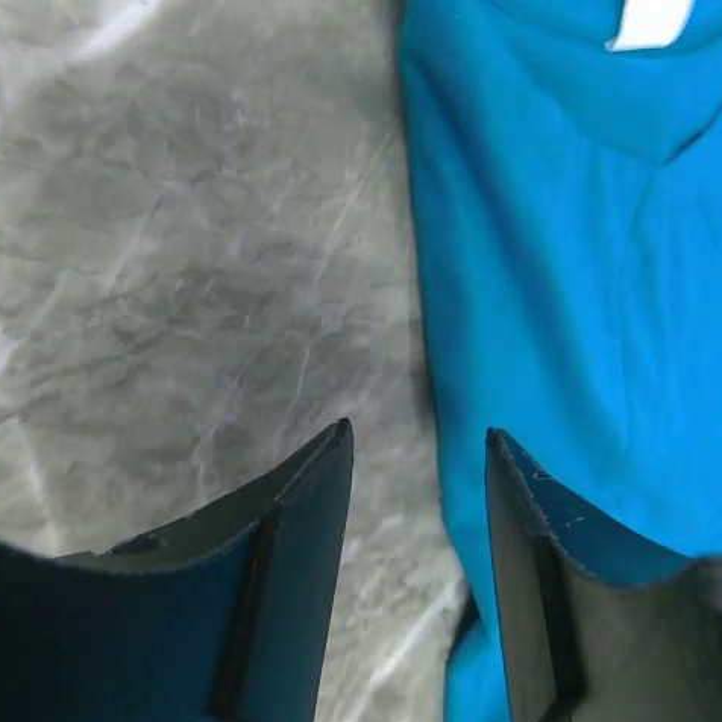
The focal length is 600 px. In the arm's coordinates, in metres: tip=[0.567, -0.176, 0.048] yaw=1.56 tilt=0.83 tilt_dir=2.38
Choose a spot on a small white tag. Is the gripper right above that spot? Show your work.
Small white tag: pixel (652, 23)
Spot straight below the gripper: (367, 407)
Offset right in the image: about 0.093 m
Offset up in the image: about 0.107 m
Image right, in the arm's axes = (cos(yaw), sin(yaw)) = (cos(1.56), sin(1.56)) = (0.011, 1.000)
Image up, in the arm's axes = (-sin(yaw), cos(yaw)) = (-1.000, 0.011)
Move = offset right * image right + offset up * image up = 0.093 * (0.011, 1.000) + 0.107 * (-1.000, 0.011) = (-0.106, 0.094) m
Target = tip + move = (0.567, -0.176) + (-0.106, 0.094) = (0.461, -0.082) m
Length of the move = sqrt((-0.106)^2 + 0.094^2) = 0.142 m
Lined up (within 0.02 m)? 0.142 >= 0.02, so no
